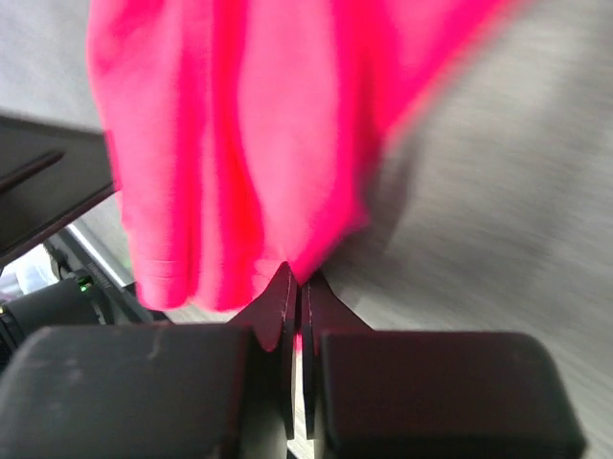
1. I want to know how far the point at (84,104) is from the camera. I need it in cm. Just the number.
23.0
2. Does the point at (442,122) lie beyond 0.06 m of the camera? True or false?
true
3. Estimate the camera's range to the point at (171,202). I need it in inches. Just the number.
6.1
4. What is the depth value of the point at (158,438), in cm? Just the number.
2.9
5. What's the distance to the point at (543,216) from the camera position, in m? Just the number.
0.090
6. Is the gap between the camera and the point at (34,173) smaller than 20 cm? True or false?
true
